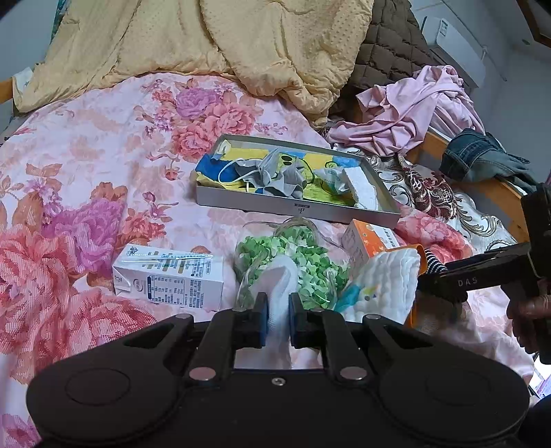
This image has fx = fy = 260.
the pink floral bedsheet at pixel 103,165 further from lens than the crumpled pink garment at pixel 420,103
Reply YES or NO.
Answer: NO.
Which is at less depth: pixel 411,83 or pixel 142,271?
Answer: pixel 142,271
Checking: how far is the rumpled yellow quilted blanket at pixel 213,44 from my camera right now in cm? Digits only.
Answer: 65.9
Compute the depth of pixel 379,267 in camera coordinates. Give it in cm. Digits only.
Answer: 23.5
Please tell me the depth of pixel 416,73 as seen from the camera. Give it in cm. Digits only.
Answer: 74.3
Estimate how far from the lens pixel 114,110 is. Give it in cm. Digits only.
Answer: 46.6
